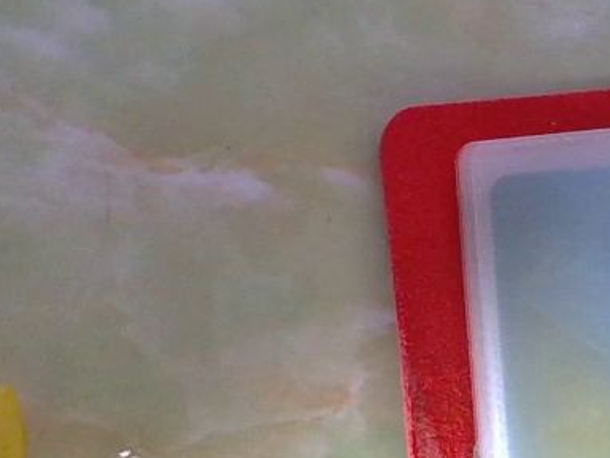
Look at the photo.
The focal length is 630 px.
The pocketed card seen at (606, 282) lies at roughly 0.098 metres from the camera.
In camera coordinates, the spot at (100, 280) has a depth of 0.098 metres.
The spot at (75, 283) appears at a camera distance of 0.098 metres.
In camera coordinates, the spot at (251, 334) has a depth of 0.099 metres.
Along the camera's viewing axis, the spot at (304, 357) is 0.100 metres out.
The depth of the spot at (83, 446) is 0.100 metres.
